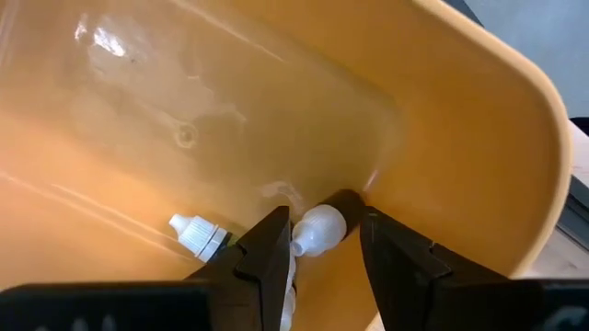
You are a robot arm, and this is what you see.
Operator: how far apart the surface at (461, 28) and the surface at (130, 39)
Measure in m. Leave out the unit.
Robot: 0.129
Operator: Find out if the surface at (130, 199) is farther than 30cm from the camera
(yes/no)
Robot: no
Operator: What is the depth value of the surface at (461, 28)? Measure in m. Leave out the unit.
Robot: 0.062
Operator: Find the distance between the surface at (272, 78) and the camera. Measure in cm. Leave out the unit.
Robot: 13.1
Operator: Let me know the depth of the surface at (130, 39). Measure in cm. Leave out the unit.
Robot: 12.8
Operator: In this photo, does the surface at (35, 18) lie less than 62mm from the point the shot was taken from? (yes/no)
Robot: no
